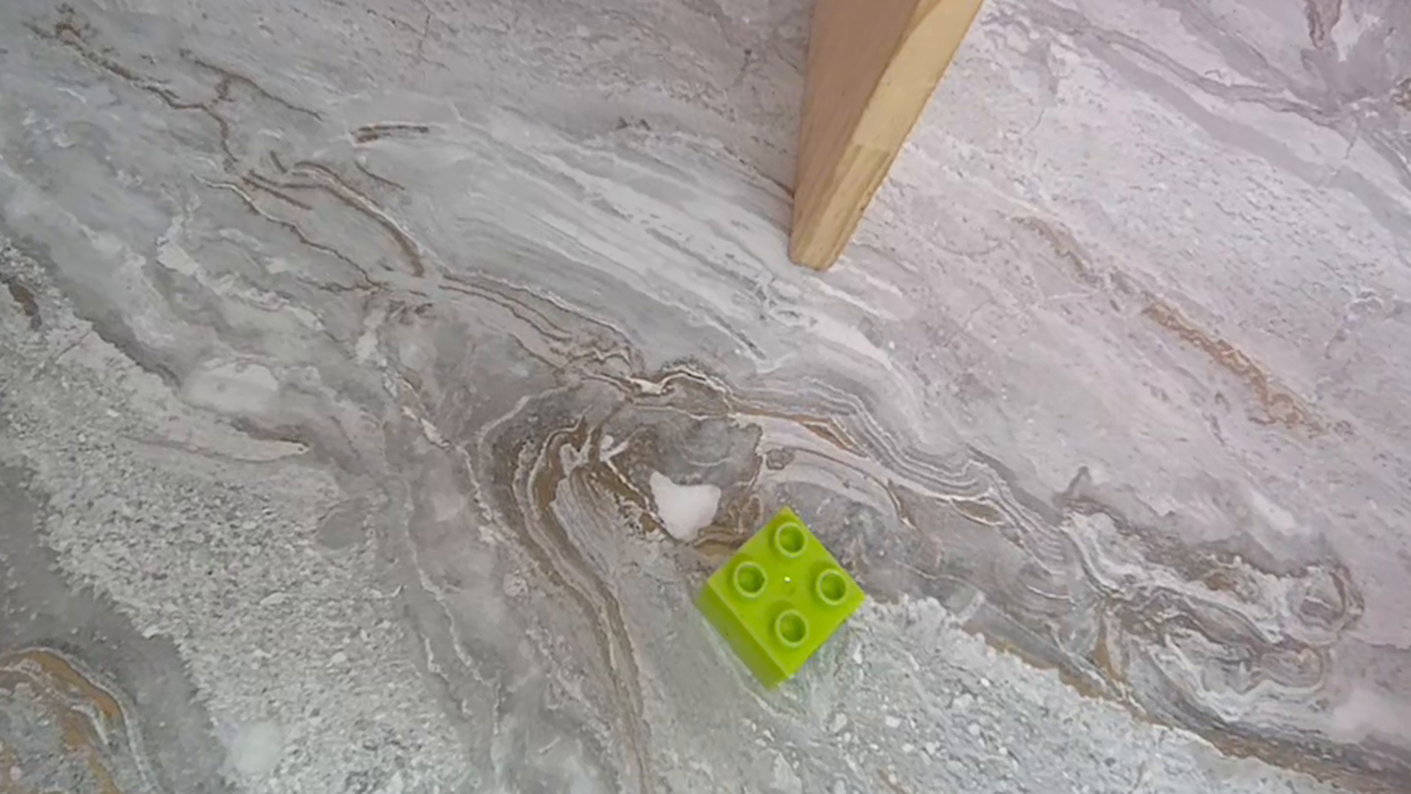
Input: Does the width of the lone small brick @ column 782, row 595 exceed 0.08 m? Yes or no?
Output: No
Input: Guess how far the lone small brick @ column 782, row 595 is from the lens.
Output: 10.6 in
